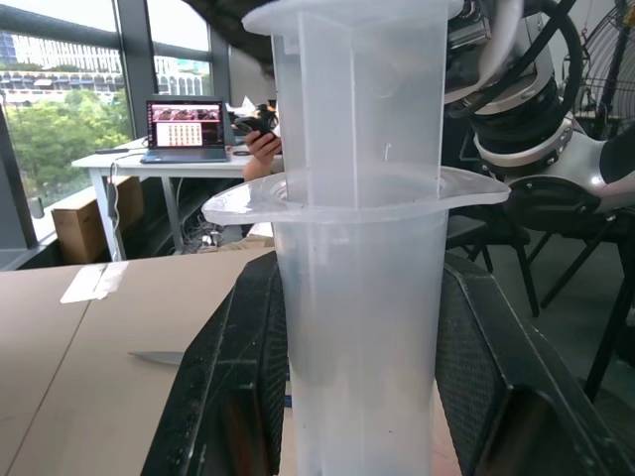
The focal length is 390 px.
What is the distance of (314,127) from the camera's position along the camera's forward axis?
2.76 inches

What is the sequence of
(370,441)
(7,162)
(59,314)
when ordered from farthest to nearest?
1. (7,162)
2. (59,314)
3. (370,441)

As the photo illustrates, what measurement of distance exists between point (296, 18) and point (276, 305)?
0.172 ft

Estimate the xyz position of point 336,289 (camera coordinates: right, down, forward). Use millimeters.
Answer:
(4, 10, 77)

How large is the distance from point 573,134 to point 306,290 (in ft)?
0.97

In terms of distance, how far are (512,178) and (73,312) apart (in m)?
0.46

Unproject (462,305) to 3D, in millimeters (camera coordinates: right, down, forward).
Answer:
(27, 13, 74)

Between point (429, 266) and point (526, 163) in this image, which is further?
point (526, 163)

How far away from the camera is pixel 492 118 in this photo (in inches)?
10.25

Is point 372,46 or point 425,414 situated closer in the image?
point 372,46

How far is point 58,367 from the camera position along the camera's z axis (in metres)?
0.35

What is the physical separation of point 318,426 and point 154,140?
4.710 feet

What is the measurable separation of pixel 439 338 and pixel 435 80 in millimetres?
54

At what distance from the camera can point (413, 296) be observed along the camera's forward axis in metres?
0.08

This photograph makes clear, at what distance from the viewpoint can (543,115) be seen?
255 millimetres

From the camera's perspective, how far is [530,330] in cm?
6.3

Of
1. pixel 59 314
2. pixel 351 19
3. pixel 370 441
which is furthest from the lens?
pixel 59 314

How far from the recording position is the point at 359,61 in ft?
0.22

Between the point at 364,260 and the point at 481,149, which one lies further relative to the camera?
the point at 481,149

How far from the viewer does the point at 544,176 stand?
11.50 inches

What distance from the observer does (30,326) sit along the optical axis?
0.40 meters

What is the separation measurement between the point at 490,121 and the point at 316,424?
0.24m

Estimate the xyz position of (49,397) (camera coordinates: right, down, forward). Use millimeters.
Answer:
(-220, 130, 315)
